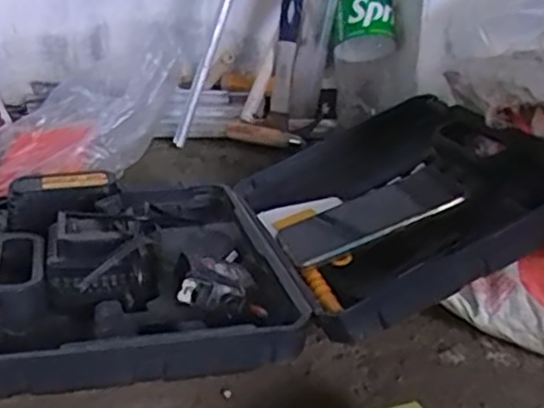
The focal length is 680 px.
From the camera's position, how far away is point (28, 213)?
0.671m

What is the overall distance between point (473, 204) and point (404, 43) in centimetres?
49.7

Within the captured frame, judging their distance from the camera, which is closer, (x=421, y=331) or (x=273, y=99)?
(x=421, y=331)

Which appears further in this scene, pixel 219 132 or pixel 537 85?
pixel 219 132

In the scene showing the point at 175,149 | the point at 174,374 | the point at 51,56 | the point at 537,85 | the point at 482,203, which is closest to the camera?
the point at 174,374

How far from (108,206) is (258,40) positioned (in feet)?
2.051

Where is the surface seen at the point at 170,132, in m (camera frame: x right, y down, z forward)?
(-0.162, -0.114, 1.070)

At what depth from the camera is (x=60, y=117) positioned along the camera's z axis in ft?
3.047

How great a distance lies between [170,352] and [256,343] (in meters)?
0.068

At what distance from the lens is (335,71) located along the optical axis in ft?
3.679

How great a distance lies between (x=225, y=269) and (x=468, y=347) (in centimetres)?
22.0

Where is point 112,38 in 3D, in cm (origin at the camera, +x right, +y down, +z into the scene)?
(-27.0, -28.0, 112.8)

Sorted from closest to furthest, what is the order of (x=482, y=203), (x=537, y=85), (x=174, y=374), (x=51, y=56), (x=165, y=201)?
1. (x=174, y=374)
2. (x=537, y=85)
3. (x=482, y=203)
4. (x=165, y=201)
5. (x=51, y=56)

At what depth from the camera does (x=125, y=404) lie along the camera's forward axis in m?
0.521

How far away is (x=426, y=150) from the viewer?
2.431 ft

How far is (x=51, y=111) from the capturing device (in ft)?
3.045

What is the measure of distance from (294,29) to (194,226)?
47.2 centimetres

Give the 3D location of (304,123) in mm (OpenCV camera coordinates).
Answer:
(50, -127, 1078)

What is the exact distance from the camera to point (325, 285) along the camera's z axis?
0.616 m

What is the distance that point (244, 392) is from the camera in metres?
0.543

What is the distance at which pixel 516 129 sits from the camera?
0.676 meters

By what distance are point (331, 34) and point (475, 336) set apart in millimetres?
638

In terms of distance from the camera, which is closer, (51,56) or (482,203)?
(482,203)
